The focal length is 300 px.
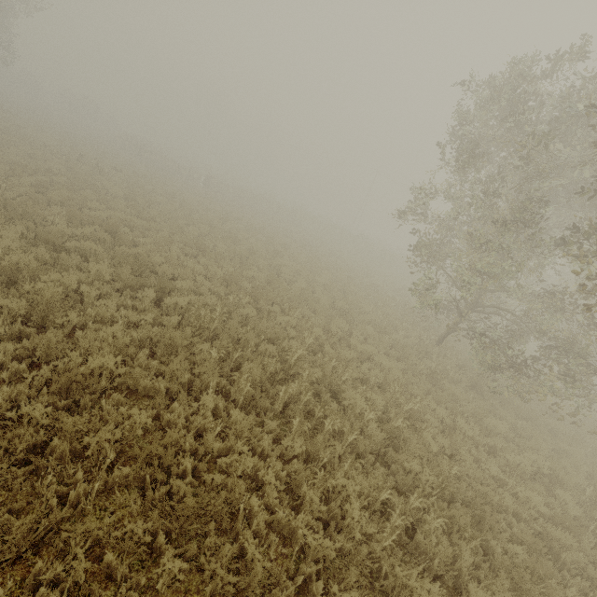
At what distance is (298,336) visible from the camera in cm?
998

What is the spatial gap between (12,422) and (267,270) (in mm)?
11052

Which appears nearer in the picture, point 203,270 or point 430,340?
point 203,270

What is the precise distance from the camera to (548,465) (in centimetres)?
808

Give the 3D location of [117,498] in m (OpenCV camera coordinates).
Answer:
(-2.43, 2.68, 4.00)

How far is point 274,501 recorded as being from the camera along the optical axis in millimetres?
4578

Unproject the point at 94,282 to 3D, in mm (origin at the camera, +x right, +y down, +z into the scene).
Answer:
(-5342, -428, 7824)

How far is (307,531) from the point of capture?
174 inches

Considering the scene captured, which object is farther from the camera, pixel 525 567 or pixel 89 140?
pixel 89 140

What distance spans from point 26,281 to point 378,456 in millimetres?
8963

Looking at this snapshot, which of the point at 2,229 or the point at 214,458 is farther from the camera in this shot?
the point at 2,229

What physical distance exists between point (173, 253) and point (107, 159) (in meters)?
20.0

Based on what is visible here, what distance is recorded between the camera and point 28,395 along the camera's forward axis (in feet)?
15.0

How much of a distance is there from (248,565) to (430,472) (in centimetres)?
411

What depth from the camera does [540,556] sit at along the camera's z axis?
555 cm

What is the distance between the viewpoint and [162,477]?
4.27m

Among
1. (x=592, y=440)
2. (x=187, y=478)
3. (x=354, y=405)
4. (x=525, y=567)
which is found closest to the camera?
(x=187, y=478)

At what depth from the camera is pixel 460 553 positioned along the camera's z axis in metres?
4.95

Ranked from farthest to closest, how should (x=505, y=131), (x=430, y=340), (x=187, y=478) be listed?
(x=430, y=340) → (x=505, y=131) → (x=187, y=478)

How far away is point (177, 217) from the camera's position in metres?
16.7
